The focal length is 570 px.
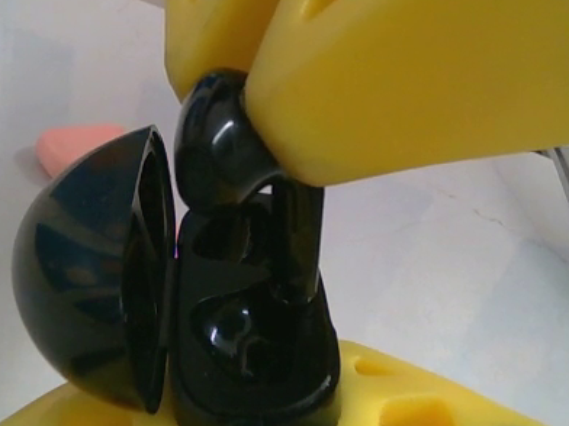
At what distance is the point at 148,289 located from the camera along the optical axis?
0.230 ft

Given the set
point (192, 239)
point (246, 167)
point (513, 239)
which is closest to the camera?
point (246, 167)

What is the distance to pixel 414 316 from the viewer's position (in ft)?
1.083

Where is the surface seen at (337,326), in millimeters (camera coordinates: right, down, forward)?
(27, 58, 304)

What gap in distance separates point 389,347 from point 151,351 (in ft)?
0.827

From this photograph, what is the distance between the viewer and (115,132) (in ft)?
1.155

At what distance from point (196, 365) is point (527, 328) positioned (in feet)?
1.091

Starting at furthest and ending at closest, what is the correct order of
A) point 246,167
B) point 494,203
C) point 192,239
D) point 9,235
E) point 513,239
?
point 494,203 → point 513,239 → point 9,235 → point 192,239 → point 246,167

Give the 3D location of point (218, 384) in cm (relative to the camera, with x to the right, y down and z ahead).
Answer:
(-0.7, 1.9, 6.4)

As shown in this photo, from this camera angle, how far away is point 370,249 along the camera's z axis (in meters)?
0.371

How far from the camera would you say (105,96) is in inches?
16.79

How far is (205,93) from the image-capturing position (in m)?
0.058

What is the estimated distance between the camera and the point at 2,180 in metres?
0.311

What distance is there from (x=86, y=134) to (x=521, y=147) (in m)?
0.319

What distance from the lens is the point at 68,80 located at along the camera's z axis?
0.430 meters

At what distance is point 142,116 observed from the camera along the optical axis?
419 millimetres

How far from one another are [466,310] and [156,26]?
424 mm

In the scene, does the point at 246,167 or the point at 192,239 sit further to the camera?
the point at 192,239

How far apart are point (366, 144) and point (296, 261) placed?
0.078 ft

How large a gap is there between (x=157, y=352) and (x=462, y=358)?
0.276 meters

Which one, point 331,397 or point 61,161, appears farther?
point 61,161

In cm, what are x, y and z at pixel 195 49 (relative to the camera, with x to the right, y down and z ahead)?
(-1.0, -1.8, 6.1)
